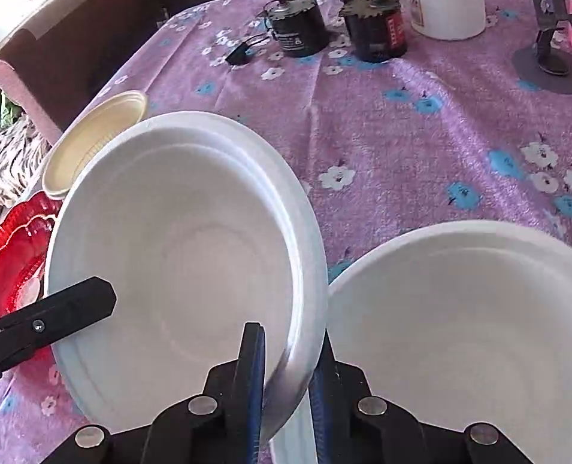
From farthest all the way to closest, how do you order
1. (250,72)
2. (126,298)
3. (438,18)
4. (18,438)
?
(250,72) → (438,18) → (18,438) → (126,298)

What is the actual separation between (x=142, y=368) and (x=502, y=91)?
1.069 feet

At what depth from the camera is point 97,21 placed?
4.102 feet

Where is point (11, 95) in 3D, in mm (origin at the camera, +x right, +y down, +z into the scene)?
(-1108, -560, 1107)

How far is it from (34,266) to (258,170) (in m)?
0.351

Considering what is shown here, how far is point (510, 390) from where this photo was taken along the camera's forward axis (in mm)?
145

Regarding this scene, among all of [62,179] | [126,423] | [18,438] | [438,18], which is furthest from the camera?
[62,179]

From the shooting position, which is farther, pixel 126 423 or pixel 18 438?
pixel 18 438

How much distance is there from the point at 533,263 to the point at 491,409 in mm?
76

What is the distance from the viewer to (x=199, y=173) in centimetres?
14.4

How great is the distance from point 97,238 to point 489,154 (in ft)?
0.771

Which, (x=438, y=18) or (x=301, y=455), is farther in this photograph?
(x=438, y=18)

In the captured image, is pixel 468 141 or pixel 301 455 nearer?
pixel 301 455

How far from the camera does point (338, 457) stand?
0.068m

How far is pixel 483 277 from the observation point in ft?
0.487

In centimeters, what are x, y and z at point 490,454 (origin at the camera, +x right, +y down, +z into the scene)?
(4.3, 4.7, 5.8)

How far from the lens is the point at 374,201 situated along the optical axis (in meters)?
0.242

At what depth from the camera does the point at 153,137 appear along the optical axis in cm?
13.6

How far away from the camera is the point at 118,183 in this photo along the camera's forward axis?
5.93 inches

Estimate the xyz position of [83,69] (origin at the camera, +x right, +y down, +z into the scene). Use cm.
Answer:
(-84.1, -68.5, 126.2)

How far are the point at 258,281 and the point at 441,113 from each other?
206mm

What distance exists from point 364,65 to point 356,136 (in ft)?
0.357

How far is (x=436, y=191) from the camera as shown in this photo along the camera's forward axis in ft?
0.757
